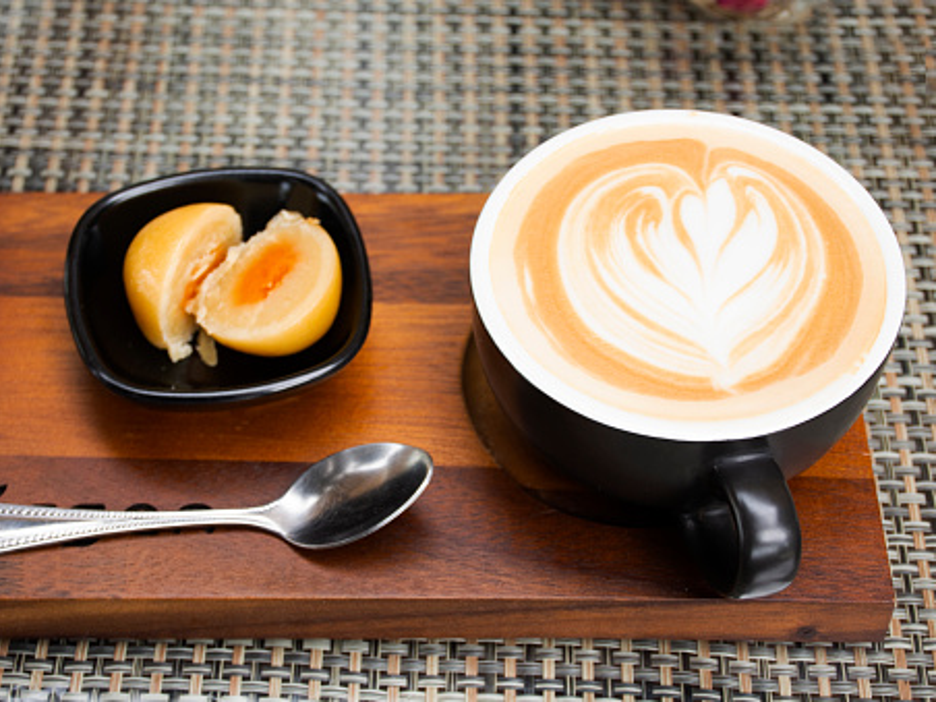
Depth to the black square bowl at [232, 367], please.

Approx. 486 mm

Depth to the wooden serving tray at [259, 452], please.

Approx. 473 mm

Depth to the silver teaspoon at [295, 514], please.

Approx. 458 mm

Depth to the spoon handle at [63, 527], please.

Approx. 456 mm

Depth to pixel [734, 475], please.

Approx. 414 mm

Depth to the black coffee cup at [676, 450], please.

Approx. 414 mm

